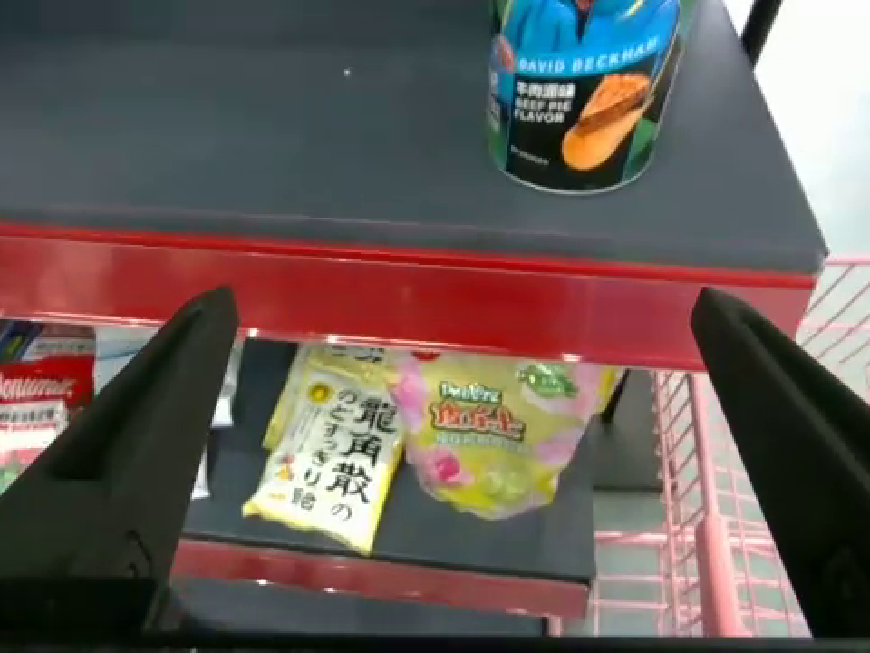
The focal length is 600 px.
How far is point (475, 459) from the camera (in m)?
0.516
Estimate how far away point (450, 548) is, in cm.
55.7
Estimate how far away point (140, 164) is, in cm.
24.5
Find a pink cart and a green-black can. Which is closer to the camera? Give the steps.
Pink cart: at (718, 559), depth ≈ 34.0 cm
Green-black can: at (586, 91), depth ≈ 19.0 cm
Depths: 19.0 < 34.0
Closer to the camera: green-black can
